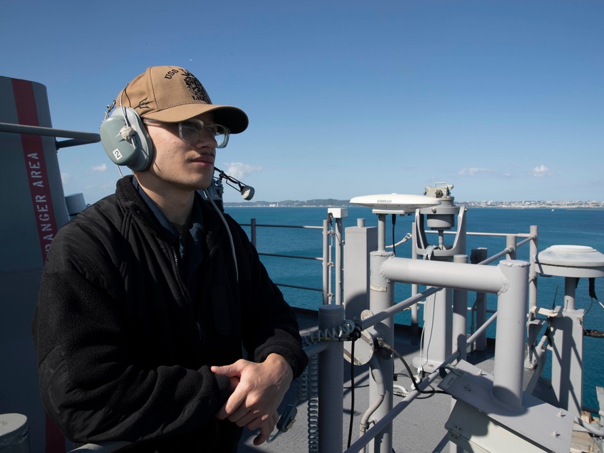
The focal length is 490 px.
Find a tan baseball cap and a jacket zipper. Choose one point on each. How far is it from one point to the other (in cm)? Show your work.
Tan baseball cap: pixel (176, 98), depth: about 100.1 cm
Jacket zipper: pixel (190, 303), depth: about 94.1 cm
Gap across the image: about 41.2 cm
Depth gap = 100.1 - 94.1 = 6.0 cm
Distance = sqrt(gap across the image^2 + depth gap^2) = sqrt(41.2^2 + 6.0^2) = 41.6 cm
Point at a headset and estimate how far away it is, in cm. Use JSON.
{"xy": [126, 138], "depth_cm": 98.8}
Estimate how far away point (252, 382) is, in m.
0.883
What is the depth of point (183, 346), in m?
0.945
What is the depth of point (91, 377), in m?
0.765
